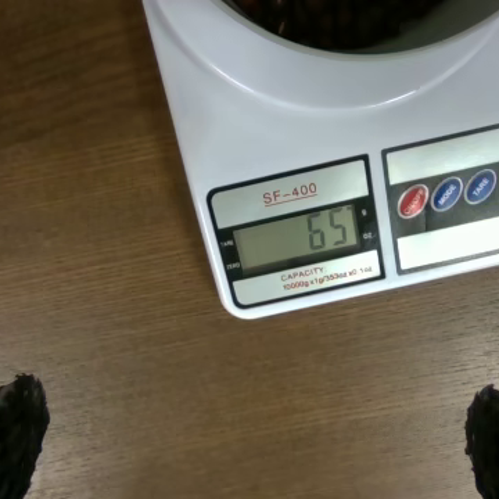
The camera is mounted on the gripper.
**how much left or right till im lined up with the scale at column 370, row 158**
43 mm to the right.

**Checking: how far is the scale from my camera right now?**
Approx. 184 mm.

